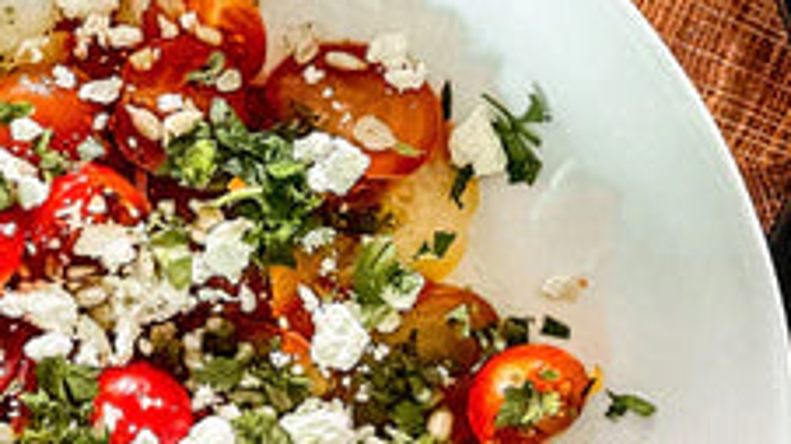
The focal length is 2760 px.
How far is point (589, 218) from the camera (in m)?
0.508
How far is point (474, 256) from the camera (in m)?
0.514
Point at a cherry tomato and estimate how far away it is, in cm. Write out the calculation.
Position in the image: (358, 106)
Opposite edges: (274, 68), (439, 145)
Span in the image = √((439 - 274)² + (145 - 68)²) = 182 px
Actual span ≈ 3.3 cm
Depth = focal length · actual span / span in the image = 2760 · 3.3 / 182 = 50.0 cm
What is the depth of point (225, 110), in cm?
49.4
